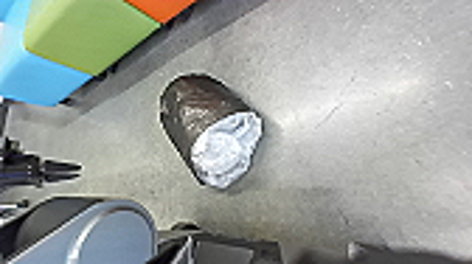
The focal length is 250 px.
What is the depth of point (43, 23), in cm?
106.0
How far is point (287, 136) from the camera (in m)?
0.79
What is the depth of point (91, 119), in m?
1.59
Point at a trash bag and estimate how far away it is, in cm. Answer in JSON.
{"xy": [212, 124], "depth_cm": 71.0}
